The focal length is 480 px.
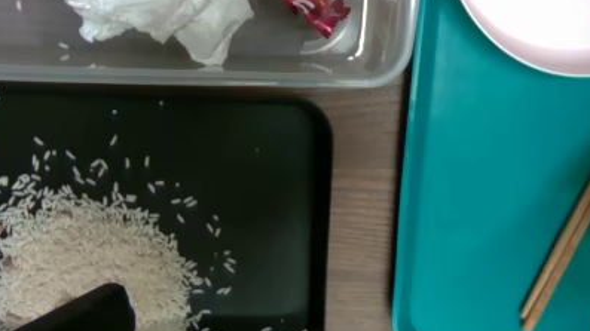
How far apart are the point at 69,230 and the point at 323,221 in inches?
6.40

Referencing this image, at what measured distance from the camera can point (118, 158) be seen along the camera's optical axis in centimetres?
32.3

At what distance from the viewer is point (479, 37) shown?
0.974 feet

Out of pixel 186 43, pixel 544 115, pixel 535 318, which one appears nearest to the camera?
pixel 186 43

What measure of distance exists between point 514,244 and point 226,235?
200mm

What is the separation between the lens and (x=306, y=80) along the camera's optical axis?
26.0 cm

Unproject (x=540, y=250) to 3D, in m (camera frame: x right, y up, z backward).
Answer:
(0.175, -0.061, -0.327)

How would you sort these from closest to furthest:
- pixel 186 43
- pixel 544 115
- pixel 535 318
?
pixel 186 43 → pixel 544 115 → pixel 535 318

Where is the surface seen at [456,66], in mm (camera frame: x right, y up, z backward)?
(106, 65, -302)

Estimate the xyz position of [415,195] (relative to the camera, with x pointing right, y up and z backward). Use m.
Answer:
(0.082, -0.020, -0.321)

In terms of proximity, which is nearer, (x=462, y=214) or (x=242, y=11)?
(x=242, y=11)

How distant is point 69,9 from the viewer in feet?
0.978

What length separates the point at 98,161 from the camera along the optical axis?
324 millimetres

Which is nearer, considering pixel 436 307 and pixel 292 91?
pixel 292 91

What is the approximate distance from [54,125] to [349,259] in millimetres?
207

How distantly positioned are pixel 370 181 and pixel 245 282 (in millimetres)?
109

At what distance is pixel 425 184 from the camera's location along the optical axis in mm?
320

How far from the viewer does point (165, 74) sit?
244mm

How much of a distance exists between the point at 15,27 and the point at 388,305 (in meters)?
0.295

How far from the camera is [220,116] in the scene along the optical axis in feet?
1.035

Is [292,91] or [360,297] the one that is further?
[360,297]

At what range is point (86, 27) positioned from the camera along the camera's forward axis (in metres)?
0.291

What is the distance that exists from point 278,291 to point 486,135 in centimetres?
17.8
